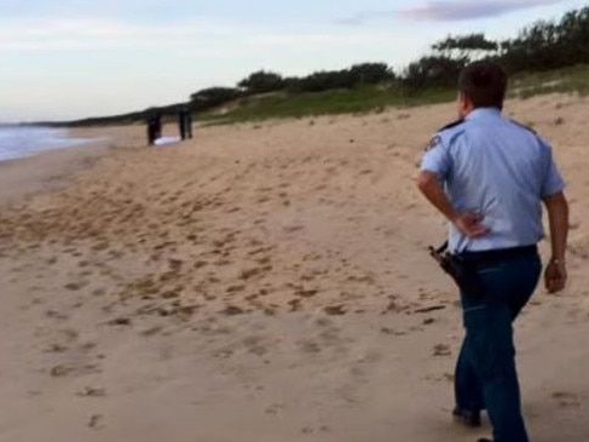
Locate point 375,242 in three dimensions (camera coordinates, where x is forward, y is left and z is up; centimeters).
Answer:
(1002, -66, -18)

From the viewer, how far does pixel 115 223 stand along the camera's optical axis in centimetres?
1335

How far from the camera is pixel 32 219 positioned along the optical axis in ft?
48.7

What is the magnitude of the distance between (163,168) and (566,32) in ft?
96.1

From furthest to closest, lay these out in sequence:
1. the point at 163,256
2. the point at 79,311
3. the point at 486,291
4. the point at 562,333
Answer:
1. the point at 163,256
2. the point at 79,311
3. the point at 562,333
4. the point at 486,291

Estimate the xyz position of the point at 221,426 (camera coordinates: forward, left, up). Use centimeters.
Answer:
(535, 32, -90)

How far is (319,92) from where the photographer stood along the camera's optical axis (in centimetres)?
6657

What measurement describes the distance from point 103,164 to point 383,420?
22.9m

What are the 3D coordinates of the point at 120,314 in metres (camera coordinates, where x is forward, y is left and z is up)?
(8.18, 1.17, -0.62)

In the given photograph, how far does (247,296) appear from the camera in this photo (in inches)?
334

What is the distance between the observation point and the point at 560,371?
5.89 metres

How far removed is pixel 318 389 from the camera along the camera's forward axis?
5858mm

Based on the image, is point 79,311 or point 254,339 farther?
point 79,311

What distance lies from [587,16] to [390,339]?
144ft

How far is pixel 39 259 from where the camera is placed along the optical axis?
1105cm

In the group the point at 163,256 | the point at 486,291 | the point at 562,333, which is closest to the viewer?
the point at 486,291

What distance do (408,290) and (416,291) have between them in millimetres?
79

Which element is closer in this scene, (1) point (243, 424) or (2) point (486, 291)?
(2) point (486, 291)

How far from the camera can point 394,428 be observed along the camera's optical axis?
523 centimetres

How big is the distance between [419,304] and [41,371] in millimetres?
2424

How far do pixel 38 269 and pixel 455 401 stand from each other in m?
5.83

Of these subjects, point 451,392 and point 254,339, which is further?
point 254,339

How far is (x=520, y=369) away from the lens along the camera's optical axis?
5957mm
